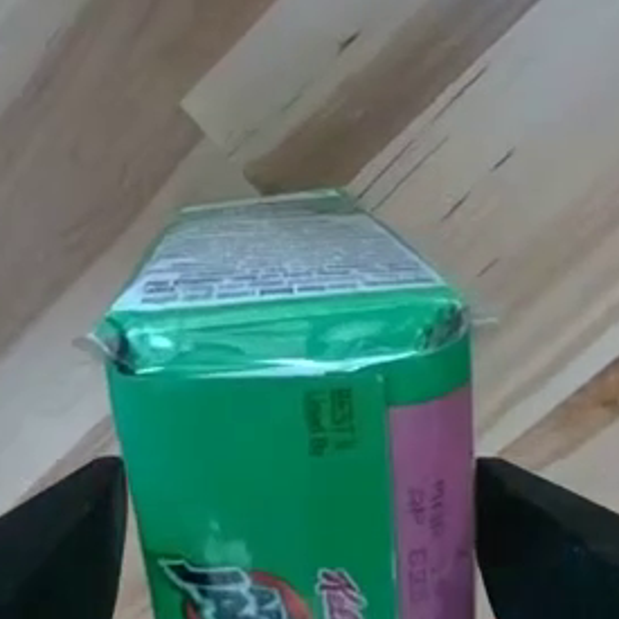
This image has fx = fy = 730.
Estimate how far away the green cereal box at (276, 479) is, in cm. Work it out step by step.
True size ≈ 3.8 cm
Edge pixels: (131, 482), (471, 477)
Size in the image = √((471 − 131)² + (482 − 477)²) = 340 px
Distance from the camera = focal length × true size ÷ size in the image = 730 × 3.8 ÷ 340 = 8.2 cm
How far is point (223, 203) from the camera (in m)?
0.191
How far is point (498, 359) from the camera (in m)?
0.205
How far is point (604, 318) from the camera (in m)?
0.201
